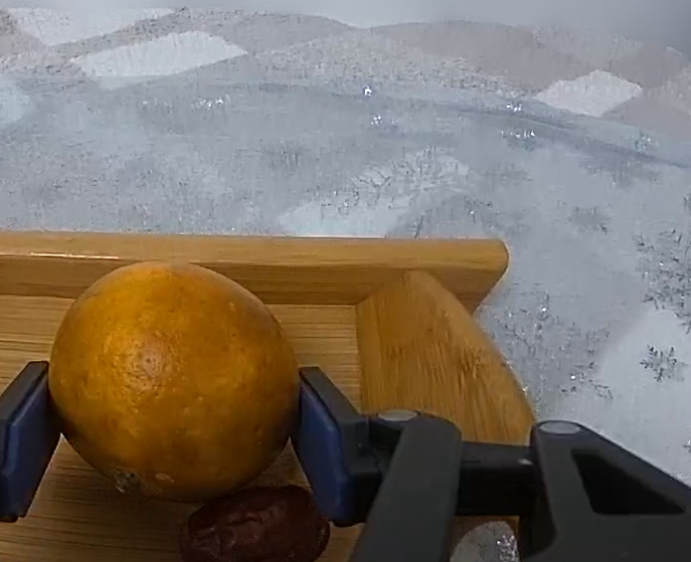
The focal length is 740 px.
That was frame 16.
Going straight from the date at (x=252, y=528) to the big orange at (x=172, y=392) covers 0.040 metres.
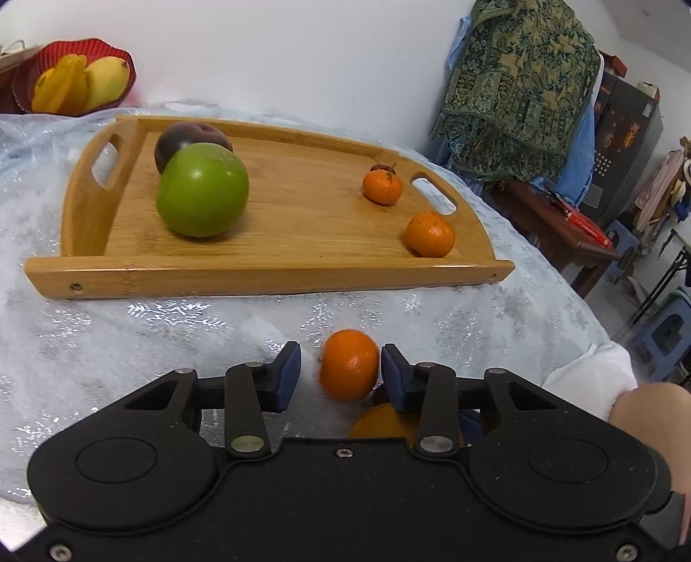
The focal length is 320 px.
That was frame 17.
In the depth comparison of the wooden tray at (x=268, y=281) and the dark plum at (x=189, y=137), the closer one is the wooden tray.
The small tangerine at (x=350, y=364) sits 0.139 metres from the camera.
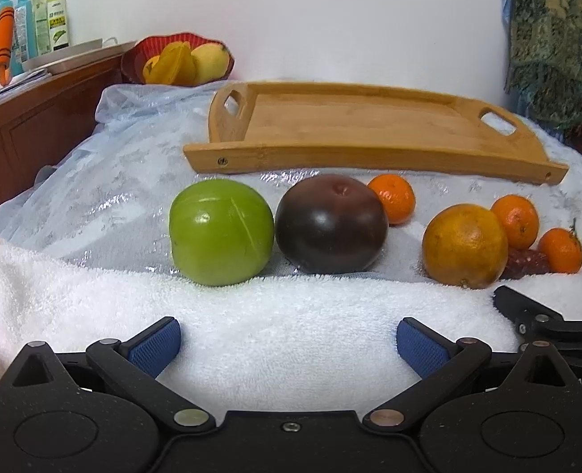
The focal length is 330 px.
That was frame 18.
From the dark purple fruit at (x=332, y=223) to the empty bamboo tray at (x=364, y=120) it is 0.239 metres.
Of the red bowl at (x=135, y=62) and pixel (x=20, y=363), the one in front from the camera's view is pixel (x=20, y=363).
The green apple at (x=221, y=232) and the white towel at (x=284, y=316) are 0.049 metres apart.
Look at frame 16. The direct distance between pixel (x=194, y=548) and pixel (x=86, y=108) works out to 0.234 metres.
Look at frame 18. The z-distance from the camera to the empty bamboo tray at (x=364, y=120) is 0.364 metres.
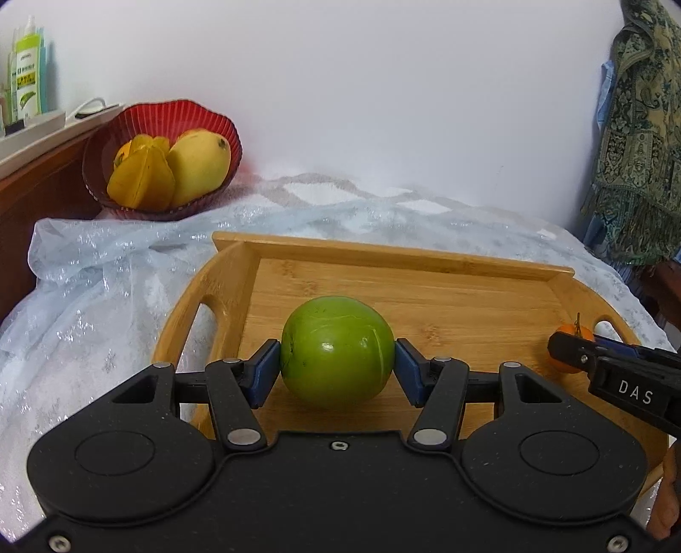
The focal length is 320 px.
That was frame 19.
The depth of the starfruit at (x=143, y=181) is 0.275 metres.
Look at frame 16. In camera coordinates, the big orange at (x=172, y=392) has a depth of 0.114 metres.
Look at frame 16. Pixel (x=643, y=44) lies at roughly 0.459 metres from the camera.
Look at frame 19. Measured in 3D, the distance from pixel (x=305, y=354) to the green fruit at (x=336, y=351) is 0.013 metres.
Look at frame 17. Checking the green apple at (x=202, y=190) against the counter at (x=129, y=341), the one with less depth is the counter.
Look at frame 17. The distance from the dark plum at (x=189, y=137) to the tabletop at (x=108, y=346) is 0.159 metres.
